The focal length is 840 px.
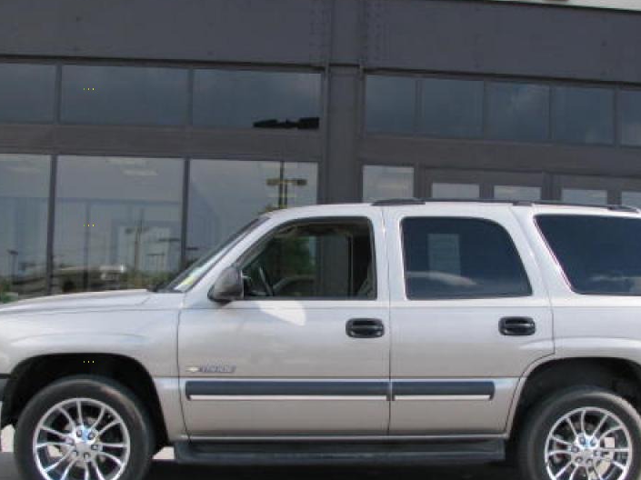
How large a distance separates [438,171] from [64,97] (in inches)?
226

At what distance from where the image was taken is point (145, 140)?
12.7 m

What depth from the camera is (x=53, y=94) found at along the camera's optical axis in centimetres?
1281

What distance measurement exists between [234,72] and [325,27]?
1.54 metres

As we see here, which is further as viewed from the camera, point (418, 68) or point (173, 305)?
point (418, 68)

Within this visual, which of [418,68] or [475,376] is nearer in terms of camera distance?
[475,376]

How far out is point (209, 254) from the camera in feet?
19.1

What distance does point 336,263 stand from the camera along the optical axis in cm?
547

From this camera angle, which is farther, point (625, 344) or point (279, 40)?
point (279, 40)

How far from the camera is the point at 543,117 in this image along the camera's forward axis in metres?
12.9

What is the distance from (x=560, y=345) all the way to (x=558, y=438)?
0.62 metres

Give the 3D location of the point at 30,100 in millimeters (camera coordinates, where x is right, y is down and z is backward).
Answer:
(-4339, -2089, -12836)

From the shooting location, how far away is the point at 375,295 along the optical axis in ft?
17.6

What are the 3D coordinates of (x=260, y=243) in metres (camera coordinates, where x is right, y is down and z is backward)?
(-0.39, 0.02, -5.54)

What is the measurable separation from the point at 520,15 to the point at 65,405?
32.6 ft

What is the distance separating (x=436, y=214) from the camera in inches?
221

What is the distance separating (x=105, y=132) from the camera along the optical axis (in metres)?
12.7

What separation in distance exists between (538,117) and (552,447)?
846 centimetres

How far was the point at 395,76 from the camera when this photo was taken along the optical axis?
12801 mm

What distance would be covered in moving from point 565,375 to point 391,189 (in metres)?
7.43

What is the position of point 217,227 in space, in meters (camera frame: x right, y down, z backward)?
(-1.53, -0.18, -12.64)
